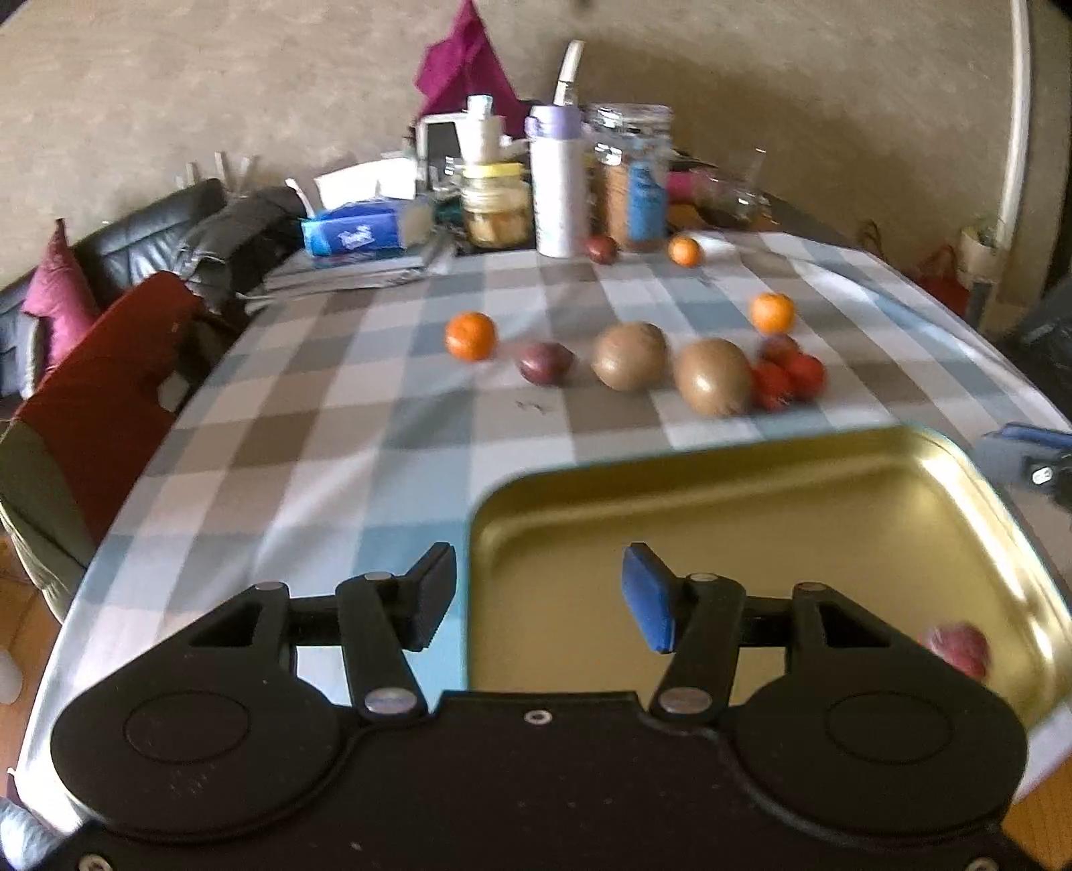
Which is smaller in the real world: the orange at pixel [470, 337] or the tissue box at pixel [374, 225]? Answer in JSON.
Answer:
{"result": "orange"}
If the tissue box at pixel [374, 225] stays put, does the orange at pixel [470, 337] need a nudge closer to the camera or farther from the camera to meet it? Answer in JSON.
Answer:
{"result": "farther"}
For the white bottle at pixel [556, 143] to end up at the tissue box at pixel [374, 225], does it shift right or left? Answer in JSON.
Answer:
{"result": "left"}
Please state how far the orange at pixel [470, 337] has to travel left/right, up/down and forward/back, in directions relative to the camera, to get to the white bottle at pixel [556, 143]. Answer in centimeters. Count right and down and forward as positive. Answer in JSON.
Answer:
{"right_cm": 7.3, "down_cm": -25.6, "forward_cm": 11.5}
